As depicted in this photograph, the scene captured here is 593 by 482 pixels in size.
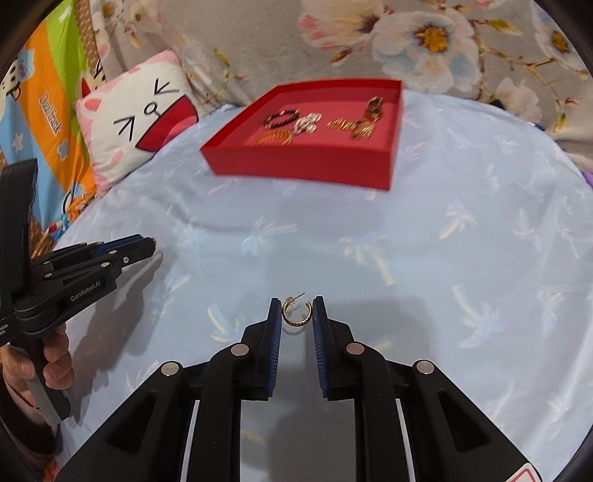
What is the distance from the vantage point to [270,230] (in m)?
0.20

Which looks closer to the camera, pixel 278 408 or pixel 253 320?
pixel 278 408

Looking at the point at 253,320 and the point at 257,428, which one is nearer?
the point at 257,428

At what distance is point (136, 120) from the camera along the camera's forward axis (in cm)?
39.5

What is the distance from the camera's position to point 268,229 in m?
0.21

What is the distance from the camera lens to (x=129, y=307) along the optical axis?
18.0 centimetres

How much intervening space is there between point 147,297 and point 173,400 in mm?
171

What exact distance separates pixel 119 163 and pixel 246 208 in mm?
466

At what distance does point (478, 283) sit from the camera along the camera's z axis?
129 mm

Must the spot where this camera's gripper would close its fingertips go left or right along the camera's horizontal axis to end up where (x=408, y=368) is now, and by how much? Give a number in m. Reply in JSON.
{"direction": "right", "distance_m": 0.040}

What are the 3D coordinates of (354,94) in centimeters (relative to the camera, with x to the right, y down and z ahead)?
(10.2, -27.7, 33.3)

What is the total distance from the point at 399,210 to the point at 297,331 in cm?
13.6

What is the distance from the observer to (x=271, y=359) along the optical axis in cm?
7.7

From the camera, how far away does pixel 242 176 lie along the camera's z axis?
0.926 feet

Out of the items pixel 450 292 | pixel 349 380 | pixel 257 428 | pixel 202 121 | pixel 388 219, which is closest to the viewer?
pixel 349 380

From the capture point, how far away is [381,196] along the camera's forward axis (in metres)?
0.21

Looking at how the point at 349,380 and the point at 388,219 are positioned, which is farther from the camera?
the point at 388,219

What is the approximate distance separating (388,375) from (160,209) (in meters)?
0.33

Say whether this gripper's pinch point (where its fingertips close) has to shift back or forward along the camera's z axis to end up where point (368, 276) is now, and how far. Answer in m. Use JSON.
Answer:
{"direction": "forward", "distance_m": 0.027}

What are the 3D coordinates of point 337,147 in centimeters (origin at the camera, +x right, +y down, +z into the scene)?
(3.6, -9.2, 19.1)

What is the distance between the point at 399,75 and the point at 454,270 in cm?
43.4

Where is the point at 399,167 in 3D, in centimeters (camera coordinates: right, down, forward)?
(11.4, -9.2, 22.8)

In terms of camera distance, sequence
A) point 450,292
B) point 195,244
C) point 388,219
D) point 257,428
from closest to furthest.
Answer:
point 257,428 → point 450,292 → point 388,219 → point 195,244

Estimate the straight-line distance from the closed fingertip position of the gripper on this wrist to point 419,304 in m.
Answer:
0.08

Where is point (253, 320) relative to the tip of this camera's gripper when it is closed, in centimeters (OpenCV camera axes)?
(-3.2, 1.3, 2.3)

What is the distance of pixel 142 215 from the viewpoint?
0.28m

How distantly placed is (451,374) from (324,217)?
0.16m
